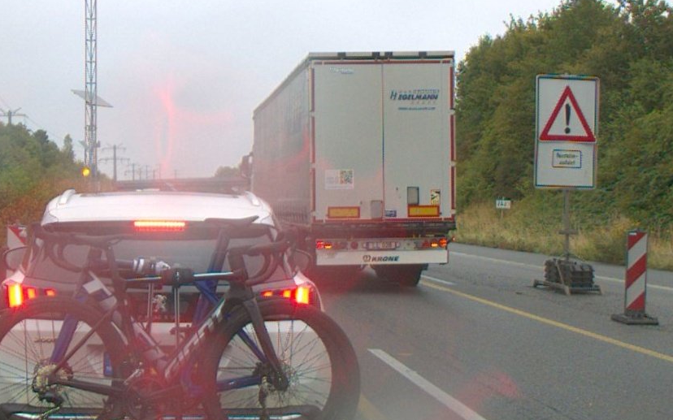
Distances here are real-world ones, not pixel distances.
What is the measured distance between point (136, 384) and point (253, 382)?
1.80 ft

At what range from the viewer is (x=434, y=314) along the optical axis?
19.1m

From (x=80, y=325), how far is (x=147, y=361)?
343 mm

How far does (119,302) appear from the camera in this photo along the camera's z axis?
5.69 m

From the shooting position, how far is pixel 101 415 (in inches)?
224

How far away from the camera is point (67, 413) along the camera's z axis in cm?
536

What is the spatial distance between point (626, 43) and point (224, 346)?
54.8 meters

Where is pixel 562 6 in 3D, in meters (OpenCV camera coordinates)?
(11.47, -9.96, 69.12)

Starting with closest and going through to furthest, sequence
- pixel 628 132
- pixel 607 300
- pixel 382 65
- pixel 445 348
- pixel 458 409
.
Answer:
pixel 458 409 < pixel 445 348 < pixel 607 300 < pixel 382 65 < pixel 628 132

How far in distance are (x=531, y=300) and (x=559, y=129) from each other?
411cm

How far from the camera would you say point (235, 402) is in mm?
6040

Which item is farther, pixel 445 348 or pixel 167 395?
pixel 445 348

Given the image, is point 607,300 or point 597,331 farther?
point 607,300

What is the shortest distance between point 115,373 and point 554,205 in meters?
53.7

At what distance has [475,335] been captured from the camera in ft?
52.4

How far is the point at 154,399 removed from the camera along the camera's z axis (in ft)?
17.8

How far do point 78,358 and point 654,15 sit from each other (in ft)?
181

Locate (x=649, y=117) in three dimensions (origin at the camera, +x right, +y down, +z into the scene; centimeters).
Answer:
(1107, -315, 4836)

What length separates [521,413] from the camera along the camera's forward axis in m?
10.0

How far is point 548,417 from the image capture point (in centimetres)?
974

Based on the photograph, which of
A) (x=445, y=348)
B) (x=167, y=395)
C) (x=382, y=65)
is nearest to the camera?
(x=167, y=395)

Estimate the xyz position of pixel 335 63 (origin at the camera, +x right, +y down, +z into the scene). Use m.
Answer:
(-0.04, -2.41, 22.81)

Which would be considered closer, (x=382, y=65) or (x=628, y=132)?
(x=382, y=65)
